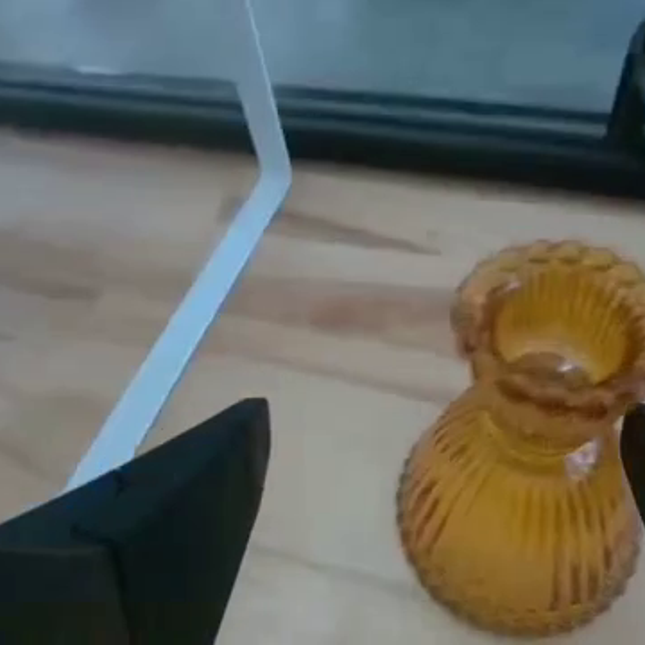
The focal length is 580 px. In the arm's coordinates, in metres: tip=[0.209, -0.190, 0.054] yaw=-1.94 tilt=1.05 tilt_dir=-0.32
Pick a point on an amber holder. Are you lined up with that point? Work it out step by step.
Amber holder: at (540, 439)
Spot straight below the gripper: (452, 512)
Gap right in the image ≈ 0.016 m
Gap up in the image ≈ -0.003 m
Image right, in the arm's axes = (cos(yaw), sin(yaw)) = (cos(-1.94), sin(-1.94)) = (-0.361, -0.933)
Image up, in the arm's axes = (-sin(yaw), cos(yaw)) = (0.933, -0.361)
Move = gap right × image right + gap up × image up = 0.016 × (-0.361, -0.933) + (-0.003) × (0.933, -0.361) = (-0.009, -0.014) m
Target = tip + move = (0.209, -0.190) + (-0.009, -0.014) = (0.200, -0.204) m
Length of the move = √((-0.009)² + (-0.014)²) = 0.017 m
Lined up (within 0.02 m)? 0.017 < 0.02, so yes
